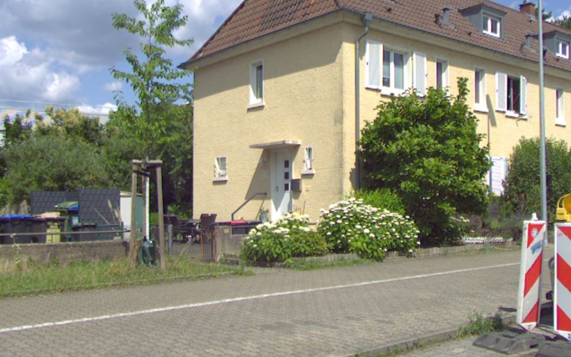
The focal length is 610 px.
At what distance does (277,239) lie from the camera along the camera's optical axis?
1256 cm

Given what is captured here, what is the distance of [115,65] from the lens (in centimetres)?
1119

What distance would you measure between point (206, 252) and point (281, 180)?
537cm

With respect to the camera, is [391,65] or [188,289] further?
[391,65]

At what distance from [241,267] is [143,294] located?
429cm

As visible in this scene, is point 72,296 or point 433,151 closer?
point 72,296

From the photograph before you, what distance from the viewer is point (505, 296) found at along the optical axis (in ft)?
29.1

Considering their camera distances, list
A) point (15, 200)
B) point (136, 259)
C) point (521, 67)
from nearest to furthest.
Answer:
point (136, 259), point (521, 67), point (15, 200)

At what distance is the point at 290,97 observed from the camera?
18737 millimetres

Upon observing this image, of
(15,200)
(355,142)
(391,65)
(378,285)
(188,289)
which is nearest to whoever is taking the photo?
(188,289)

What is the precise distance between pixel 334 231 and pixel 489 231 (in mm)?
6852

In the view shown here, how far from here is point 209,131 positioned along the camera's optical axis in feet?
72.4

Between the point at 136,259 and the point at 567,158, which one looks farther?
the point at 567,158

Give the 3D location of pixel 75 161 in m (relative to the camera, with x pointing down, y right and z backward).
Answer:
(-0.66, -8.72, -24.91)

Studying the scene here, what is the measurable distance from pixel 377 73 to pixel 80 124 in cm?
2402

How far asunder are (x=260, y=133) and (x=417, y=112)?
5.53 meters

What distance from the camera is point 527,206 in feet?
65.0

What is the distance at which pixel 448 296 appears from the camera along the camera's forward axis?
28.2 feet

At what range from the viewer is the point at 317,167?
58.3 ft

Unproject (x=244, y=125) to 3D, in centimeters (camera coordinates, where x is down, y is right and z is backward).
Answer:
(-168, -138, -2044)

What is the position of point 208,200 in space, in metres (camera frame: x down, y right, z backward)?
(0.76, -2.80, -22.01)

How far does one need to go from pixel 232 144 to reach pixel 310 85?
4.13 m

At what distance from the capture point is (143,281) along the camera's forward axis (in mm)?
9363
